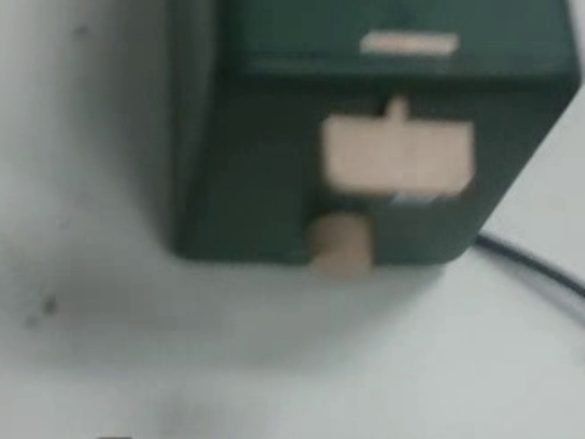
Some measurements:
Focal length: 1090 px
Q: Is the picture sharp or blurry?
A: Blurry.
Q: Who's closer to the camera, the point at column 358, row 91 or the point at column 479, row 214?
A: point at column 358, row 91
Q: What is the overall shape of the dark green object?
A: Boxy, with rounded corners.
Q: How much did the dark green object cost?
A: Can't tell from the photo.
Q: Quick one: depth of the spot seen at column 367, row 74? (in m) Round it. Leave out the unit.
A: 0.38
